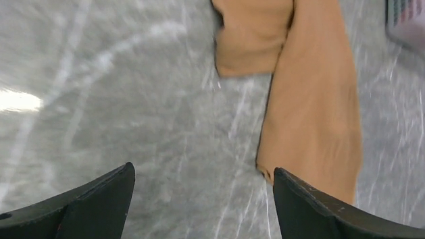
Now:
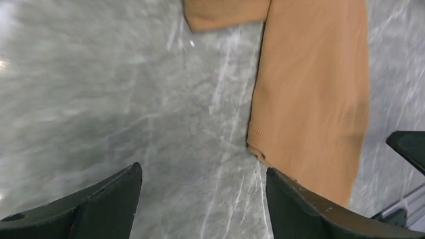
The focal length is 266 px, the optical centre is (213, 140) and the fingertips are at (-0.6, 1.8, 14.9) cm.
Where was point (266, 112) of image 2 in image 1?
[272, 139]
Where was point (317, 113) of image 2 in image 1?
[315, 145]
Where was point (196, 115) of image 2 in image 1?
[219, 137]
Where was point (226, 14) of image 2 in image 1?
[244, 66]
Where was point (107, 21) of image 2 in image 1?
[164, 66]
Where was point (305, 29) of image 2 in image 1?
[304, 80]
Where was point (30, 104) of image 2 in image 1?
[111, 115]
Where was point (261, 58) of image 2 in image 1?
[269, 100]
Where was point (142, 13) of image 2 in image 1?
[187, 62]
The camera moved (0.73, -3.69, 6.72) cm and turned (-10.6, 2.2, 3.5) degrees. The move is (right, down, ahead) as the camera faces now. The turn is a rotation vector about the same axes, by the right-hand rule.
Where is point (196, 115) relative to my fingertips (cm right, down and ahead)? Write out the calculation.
In image 1: (219, 137)
Lens distortion: small
With the camera's turn undone = (219, 137) rotated by (10.6, -2.2, -3.5) degrees = (207, 87)
Shift in y = 87 - 115 = -28 px
Pixels from centre = 87 - 140 = -53 px
Depth = (focal length * move down - pixels from centre * move ahead) / shift = (266 * (-3.69) - (-53) * 6.72) / (-28) = (-981.54 - (-356.16)) / (-28) = -625.38 / (-28) = 22.3 cm
Right of the camera = (x - centre x) * depth / focal length = (196 - 213) * 22.3 / 266 = -1.4 cm
Down from the camera = (y - centre y) * depth / focal length = (115 - 140) * 22.3 / 266 = -2.1 cm
From the fingertips = (right, down, depth) - fingertips = (-1.4, -2.1, 22.3) - (-0.6, 1.8, 14.9) = (-0.8, -3.9, 7.4) cm
Would closing now pinch that exact spot? no
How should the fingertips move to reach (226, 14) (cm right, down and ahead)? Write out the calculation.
In image 1: (244, 66)
Lens distortion: small
With the camera's turn undone = (244, 66) rotated by (10.6, -2.2, -3.5) degrees = (229, 8)
Shift in y = 8 - 14 = -6 px, too small to triangulate
Estimated depth: about 21.6 cm
Right of the camera: about 1.1 cm
Down from the camera: about -10.4 cm
From the fingertips = (right, down, depth) - fingertips = (1.1, -10.4, 21.6) - (-0.6, 1.8, 14.9) = (1.7, -12.2, 6.7) cm
Would closing now pinch that exact spot? no
